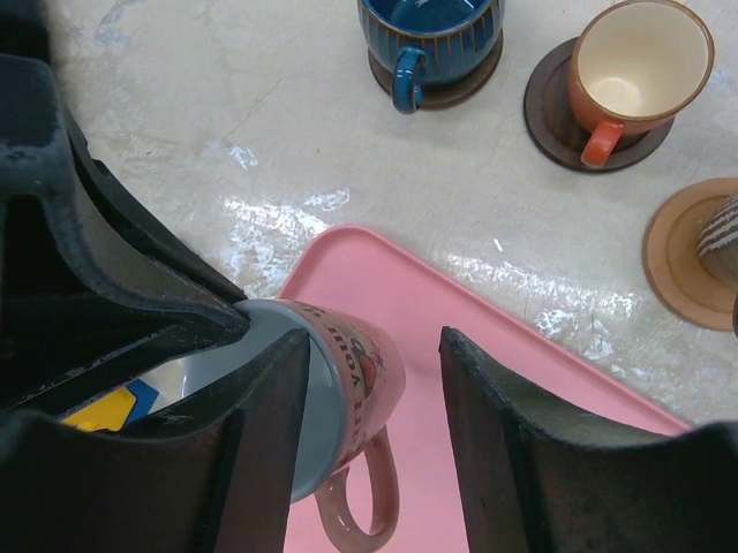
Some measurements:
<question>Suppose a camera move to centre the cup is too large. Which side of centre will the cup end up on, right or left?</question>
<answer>left</answer>
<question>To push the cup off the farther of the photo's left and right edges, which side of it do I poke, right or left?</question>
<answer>right</answer>
